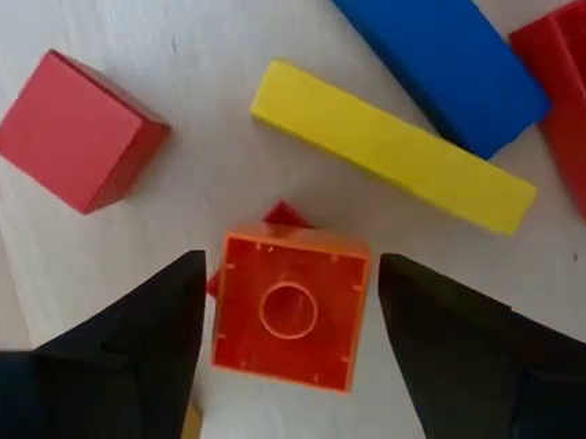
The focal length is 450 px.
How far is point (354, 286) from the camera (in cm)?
9.3
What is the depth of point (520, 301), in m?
0.139
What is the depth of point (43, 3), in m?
0.136
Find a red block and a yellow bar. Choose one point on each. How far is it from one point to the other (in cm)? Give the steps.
Red block: at (80, 135), depth ≈ 11.0 cm
Yellow bar: at (302, 104), depth ≈ 11.2 cm
Difference in the image plane ≈ 5.6 cm
Depth difference = 11.2 − 11.0 = 0.2 cm
Total distance = √(difference in the image plane² + depth difference²) = √(5.6² + 0.2²) = 5.6 cm
